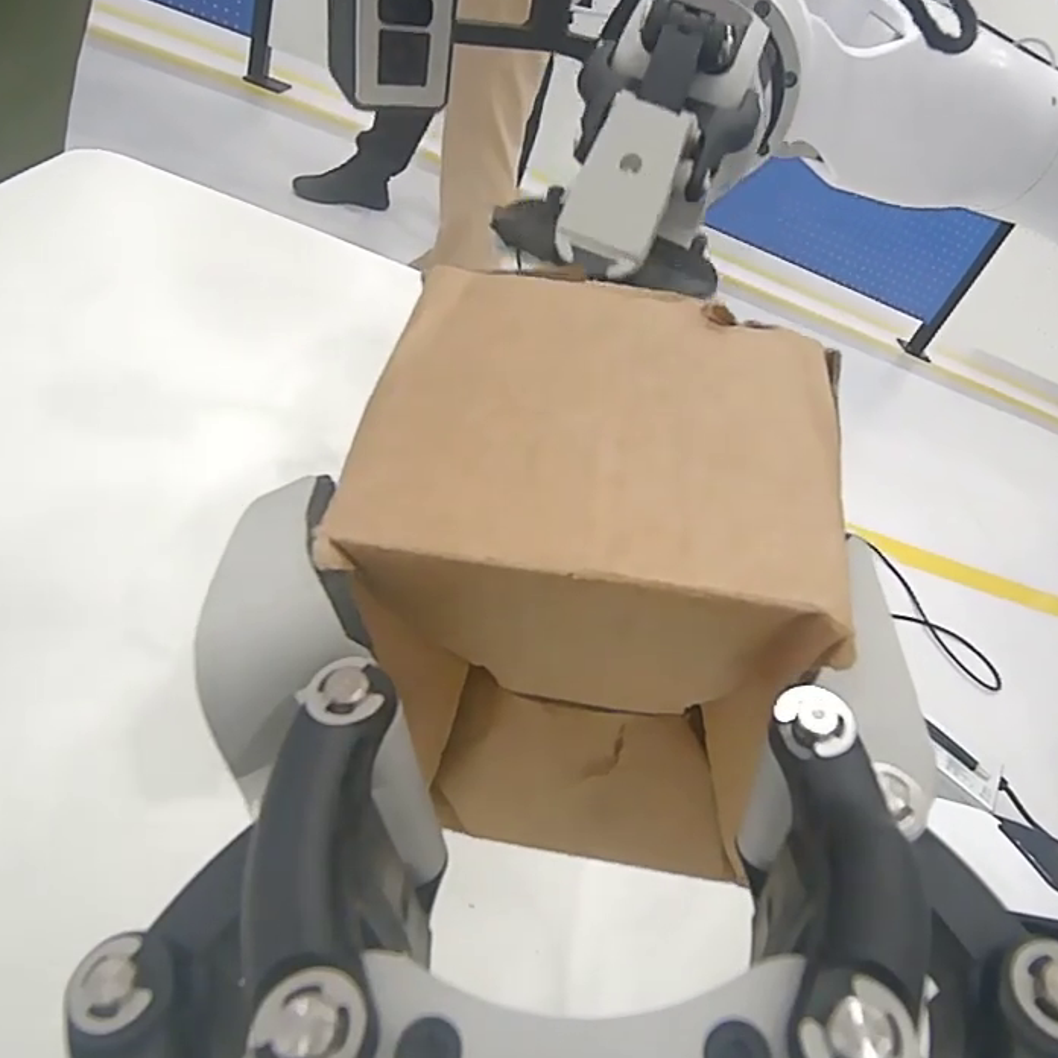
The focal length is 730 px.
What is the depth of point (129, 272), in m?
0.434
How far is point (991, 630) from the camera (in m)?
1.822
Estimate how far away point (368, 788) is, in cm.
8.4
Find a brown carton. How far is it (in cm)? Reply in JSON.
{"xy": [581, 522], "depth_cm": 10.7}
